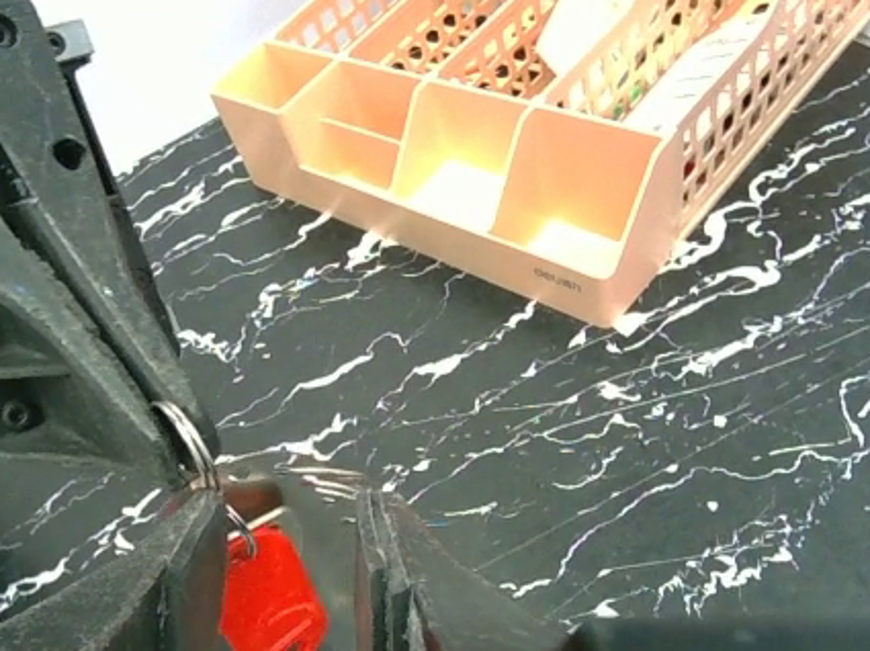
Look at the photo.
To be in line with the orange desk organizer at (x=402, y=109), the fingertips should slide six centimetres to the right.
The estimated depth of the orange desk organizer from the camera is fifty-three centimetres.
